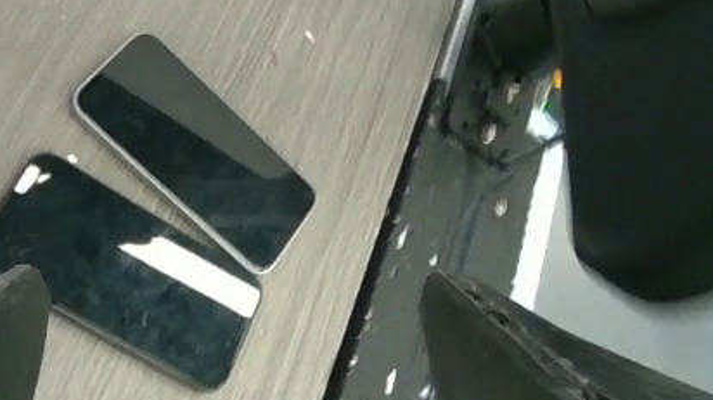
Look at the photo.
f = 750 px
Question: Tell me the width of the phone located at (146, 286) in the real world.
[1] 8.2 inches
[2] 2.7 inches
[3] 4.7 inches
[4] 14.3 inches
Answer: 2

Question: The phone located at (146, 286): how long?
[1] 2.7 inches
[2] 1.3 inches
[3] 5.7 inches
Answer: 3

